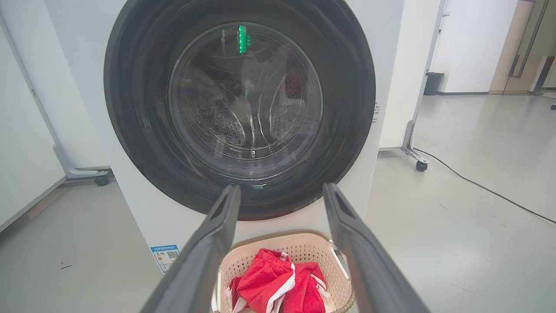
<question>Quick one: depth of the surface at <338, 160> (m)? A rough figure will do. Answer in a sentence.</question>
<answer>As far as I can tell, the surface at <338, 160> is 0.4 m from the camera.</answer>
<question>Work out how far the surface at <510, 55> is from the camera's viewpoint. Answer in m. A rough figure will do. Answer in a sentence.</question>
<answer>The z-distance from the camera to the surface at <510, 55> is 2.4 m.</answer>
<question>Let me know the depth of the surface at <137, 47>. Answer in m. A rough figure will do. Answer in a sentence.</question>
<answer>In this image, the depth of the surface at <137, 47> is roughly 0.3 m.</answer>
